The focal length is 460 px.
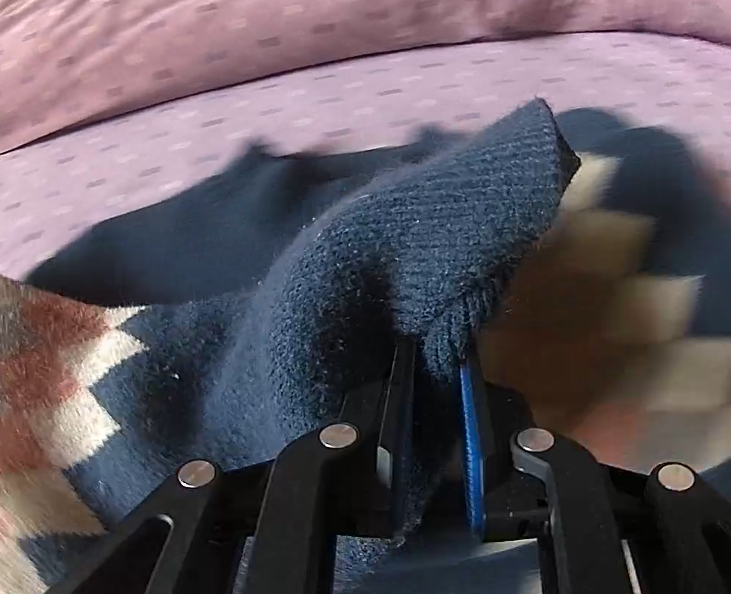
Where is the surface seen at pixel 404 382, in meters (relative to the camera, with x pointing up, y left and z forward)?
(-0.019, -0.008, 0.098)

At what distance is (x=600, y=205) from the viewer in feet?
0.697

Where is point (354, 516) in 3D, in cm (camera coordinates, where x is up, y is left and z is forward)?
(-3.6, 0.3, 7.0)

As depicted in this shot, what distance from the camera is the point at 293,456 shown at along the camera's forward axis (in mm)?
75

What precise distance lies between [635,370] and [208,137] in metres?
0.347

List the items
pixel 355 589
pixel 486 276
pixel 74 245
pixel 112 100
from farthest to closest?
1. pixel 112 100
2. pixel 74 245
3. pixel 355 589
4. pixel 486 276

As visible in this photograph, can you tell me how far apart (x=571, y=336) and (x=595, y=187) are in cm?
8.5

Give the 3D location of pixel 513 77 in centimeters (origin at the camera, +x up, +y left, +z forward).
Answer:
(20.4, -13.5, 37.7)

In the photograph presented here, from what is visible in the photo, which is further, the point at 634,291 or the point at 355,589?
the point at 634,291

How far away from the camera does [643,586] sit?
0.052 m

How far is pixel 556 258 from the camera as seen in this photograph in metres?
0.209

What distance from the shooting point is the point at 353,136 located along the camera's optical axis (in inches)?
13.07

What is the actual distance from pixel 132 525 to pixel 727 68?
679mm

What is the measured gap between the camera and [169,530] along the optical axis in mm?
63

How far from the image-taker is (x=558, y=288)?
204mm

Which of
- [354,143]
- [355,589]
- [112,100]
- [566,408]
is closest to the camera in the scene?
[355,589]

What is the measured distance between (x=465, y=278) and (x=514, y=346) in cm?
10.1

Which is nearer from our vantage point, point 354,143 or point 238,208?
point 238,208

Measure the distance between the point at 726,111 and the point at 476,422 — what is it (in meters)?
0.476

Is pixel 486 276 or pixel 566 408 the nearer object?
pixel 486 276

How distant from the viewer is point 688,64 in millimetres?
395

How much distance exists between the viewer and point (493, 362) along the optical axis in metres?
0.199

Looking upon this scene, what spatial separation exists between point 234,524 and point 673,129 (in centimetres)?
42.5
